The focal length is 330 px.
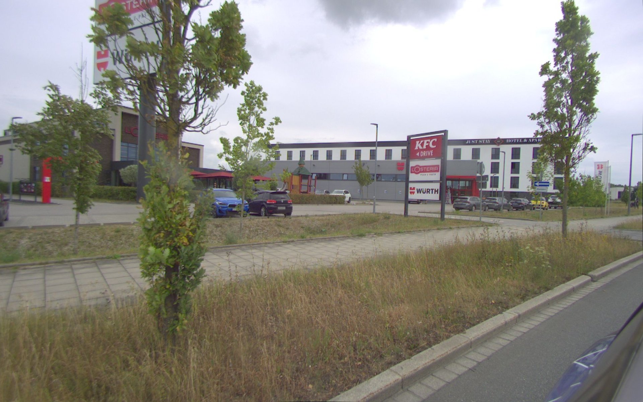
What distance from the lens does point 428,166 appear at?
56.6ft

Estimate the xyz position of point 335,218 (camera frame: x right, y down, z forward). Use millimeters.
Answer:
(1006, 1161, 18634)

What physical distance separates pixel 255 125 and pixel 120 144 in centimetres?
2862

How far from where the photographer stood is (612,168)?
44.2 metres

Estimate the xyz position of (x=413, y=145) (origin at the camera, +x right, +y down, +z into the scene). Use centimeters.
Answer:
(520, -270, 1805)

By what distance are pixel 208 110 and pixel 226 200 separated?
47.6 feet

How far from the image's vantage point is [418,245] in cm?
910

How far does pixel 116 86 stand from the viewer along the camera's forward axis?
10.1ft

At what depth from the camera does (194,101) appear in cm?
301

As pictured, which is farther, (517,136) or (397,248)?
(517,136)

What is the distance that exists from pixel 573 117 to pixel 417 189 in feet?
28.1

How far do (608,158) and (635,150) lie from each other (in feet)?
58.4

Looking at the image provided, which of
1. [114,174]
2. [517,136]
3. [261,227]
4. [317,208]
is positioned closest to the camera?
[261,227]

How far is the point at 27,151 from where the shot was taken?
9.08 m

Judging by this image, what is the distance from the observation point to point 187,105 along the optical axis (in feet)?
10.1

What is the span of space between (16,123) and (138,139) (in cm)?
1853

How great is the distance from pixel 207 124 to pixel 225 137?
33.7 ft

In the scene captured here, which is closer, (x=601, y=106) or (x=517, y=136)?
(x=601, y=106)

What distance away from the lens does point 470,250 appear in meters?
7.44

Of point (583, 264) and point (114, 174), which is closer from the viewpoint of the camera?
point (583, 264)

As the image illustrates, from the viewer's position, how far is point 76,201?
27612mm

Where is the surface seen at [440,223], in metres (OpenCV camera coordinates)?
(5.40, 1.10, 14.52)

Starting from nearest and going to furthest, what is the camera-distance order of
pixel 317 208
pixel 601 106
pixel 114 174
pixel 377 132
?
pixel 601 106
pixel 377 132
pixel 317 208
pixel 114 174
